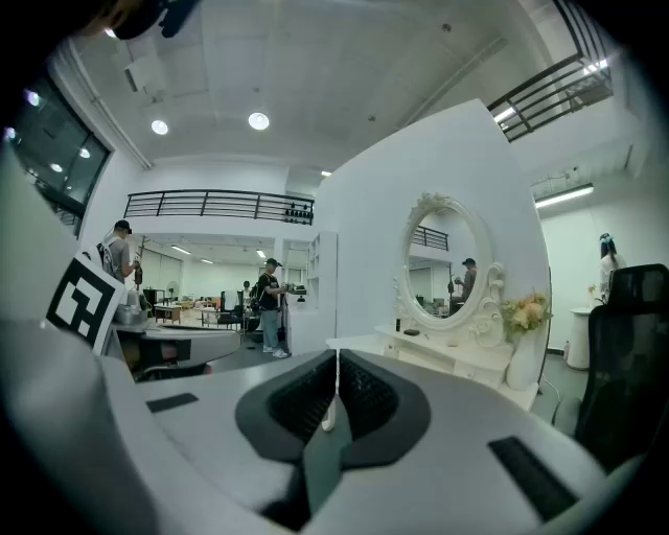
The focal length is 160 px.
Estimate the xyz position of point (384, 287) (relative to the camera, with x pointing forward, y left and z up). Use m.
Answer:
(1.180, -0.362, -0.146)

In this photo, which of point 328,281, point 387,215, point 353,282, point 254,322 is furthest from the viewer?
point 254,322

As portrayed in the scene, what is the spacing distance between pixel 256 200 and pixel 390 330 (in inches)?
174.96

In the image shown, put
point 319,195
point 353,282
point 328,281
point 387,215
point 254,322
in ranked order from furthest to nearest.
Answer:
point 319,195
point 254,322
point 328,281
point 353,282
point 387,215

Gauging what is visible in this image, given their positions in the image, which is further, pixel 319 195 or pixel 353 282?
pixel 319 195

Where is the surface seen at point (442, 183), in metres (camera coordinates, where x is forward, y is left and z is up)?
(0.695, -0.567, 0.460)

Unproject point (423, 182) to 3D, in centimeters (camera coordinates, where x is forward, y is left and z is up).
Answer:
(82.2, -52.9, 52.8)

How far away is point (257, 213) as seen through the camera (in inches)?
150.78

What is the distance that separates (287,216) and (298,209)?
40.1cm

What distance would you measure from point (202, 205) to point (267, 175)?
6.850 ft

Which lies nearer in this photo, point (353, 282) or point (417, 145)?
point (417, 145)

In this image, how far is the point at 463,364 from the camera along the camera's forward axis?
1.339 feet

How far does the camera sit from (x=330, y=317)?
2070 mm

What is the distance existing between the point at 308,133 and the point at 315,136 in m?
0.202

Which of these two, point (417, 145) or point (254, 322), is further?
point (254, 322)

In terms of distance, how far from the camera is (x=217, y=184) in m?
3.696

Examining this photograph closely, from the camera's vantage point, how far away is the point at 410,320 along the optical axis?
836 mm

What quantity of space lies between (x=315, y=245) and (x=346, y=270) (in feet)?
2.756

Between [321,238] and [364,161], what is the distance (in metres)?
1.119

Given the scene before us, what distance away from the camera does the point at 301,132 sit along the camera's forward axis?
3.505 metres

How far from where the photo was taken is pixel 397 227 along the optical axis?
3.511ft

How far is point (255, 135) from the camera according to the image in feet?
10.896

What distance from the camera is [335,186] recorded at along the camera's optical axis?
102.09 inches
